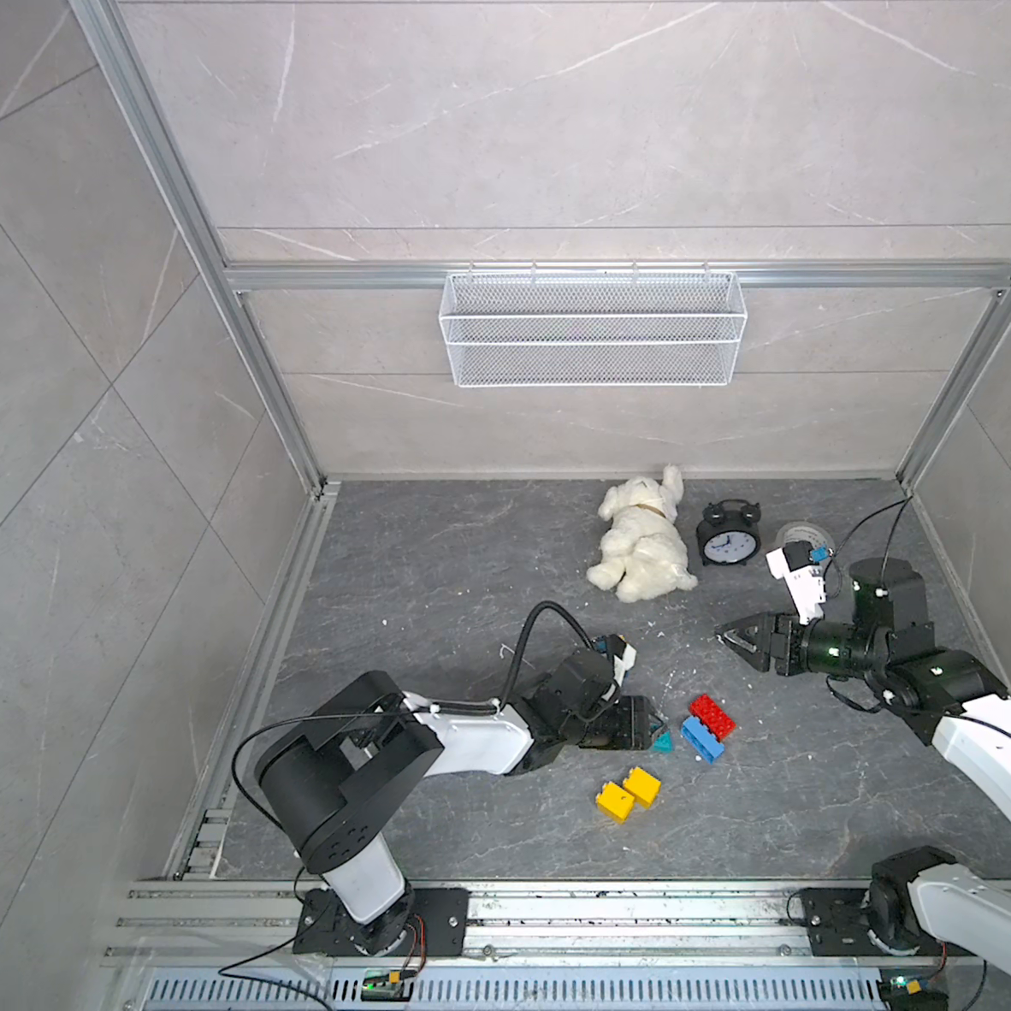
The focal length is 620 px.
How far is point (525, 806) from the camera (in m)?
0.845
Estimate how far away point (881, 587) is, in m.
0.601
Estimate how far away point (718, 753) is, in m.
0.857
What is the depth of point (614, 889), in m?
0.783
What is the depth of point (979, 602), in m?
1.102
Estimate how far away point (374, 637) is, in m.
1.013
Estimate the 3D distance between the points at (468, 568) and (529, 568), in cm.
10.9
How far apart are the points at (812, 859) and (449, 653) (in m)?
0.586
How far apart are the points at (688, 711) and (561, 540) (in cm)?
38.2
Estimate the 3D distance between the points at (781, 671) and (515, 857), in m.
0.424
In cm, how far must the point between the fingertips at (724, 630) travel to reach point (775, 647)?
8.8
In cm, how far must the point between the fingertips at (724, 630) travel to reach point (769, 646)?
9.2
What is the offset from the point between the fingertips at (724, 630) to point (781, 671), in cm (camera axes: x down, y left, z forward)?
2.7, -3.8, -9.9
